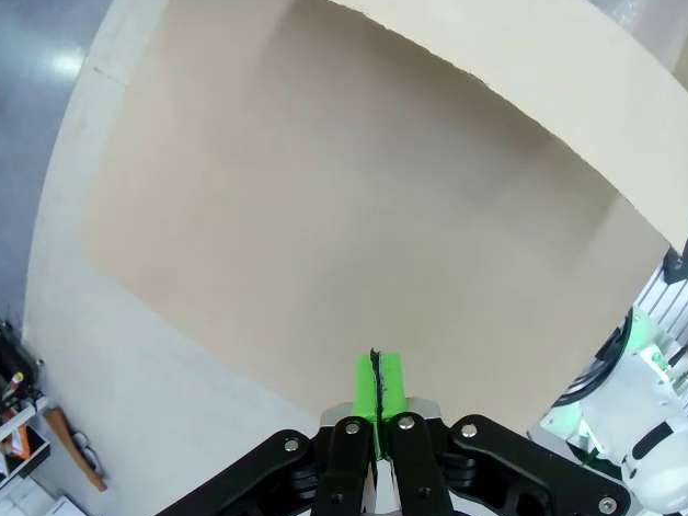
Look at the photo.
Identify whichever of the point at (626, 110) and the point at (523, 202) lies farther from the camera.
The point at (523, 202).
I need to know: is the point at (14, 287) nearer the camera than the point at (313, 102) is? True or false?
False.
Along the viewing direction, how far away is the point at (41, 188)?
1.506 meters.
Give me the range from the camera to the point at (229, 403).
1.538 meters.
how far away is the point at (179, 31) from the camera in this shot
0.353 meters.
